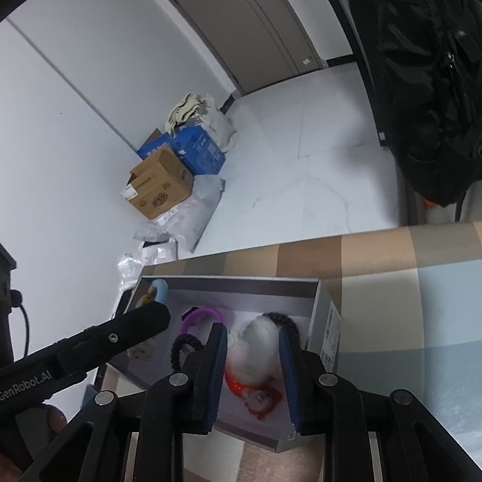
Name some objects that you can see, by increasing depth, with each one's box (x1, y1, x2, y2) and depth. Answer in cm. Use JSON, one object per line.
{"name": "gray cardboard box", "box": [110, 276, 341, 452], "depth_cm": 16.6}
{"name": "purple hair tie", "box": [179, 307, 225, 334], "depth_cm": 23.2}
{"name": "brown cardboard box", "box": [122, 147, 193, 219], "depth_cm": 97.0}
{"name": "white plastic bag", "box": [153, 175, 223, 252], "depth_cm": 99.9}
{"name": "white plastic bag", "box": [118, 241, 177, 285], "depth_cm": 100.5}
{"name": "white plastic bag", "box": [133, 214, 170, 242], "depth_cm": 107.2}
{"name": "blue cardboard box", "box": [137, 125, 225, 176], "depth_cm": 116.1}
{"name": "white plastic bag", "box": [188, 95, 238, 153], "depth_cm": 130.2}

